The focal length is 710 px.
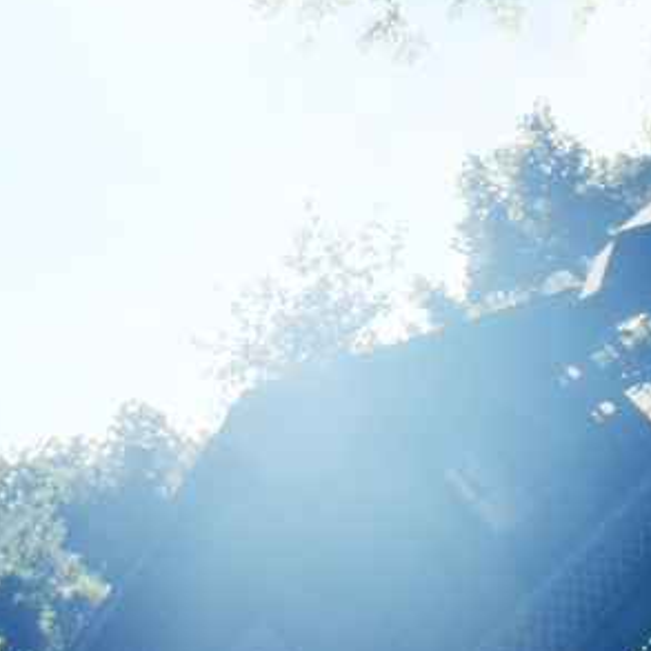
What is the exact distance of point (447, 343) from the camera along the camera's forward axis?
46.7ft

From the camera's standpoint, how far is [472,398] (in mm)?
13890

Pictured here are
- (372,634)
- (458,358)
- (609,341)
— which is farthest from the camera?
(609,341)

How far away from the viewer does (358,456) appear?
13.2 metres

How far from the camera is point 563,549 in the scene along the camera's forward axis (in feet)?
42.9

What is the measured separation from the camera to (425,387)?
13.8 metres

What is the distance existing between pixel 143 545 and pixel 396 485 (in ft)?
14.9

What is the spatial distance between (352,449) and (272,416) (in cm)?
158

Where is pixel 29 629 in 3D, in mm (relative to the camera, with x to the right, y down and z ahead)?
(-20253, 20564, 47809)

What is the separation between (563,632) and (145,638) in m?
6.97

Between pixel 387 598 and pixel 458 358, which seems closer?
pixel 387 598

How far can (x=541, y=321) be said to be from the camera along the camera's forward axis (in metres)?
14.1

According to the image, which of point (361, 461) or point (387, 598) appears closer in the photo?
point (387, 598)

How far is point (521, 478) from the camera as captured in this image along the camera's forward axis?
44.1 ft

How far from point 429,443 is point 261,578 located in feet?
12.7

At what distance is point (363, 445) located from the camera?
13239 millimetres

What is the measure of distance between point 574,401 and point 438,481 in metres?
3.19

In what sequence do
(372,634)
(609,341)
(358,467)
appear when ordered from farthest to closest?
(609,341) > (358,467) > (372,634)

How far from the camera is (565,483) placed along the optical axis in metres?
13.5

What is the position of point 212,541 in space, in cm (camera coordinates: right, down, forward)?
(-199, 366, 1224)

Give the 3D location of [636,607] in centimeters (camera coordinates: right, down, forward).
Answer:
(496, 453, 1225)

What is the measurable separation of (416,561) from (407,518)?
702 mm

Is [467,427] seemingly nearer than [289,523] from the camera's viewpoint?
No
